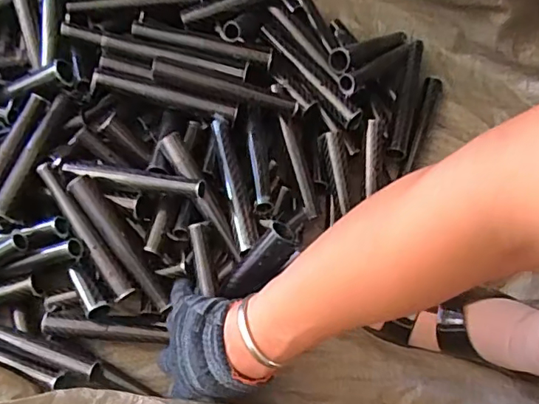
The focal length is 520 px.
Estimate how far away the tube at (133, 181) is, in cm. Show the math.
Edges: (61, 168), (204, 191)
Actual size ≈ 14.3 cm
Size in pixels = sqrt((204 - 61)^2 + (191 - 168)^2) = 145 px
Distance = focal length * actual size / size in pixels = 520 * 14.3 / 145 = 51.3 cm
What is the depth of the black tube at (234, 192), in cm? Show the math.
Edges: (217, 114), (249, 249)
Actual size ≈ 13.8 cm
Size in pixels = sqrt((249 - 217)^2 + (249 - 114)^2) = 139 px
Distance = focal length * actual size / size in pixels = 520 * 13.8 / 139 = 51.6 cm
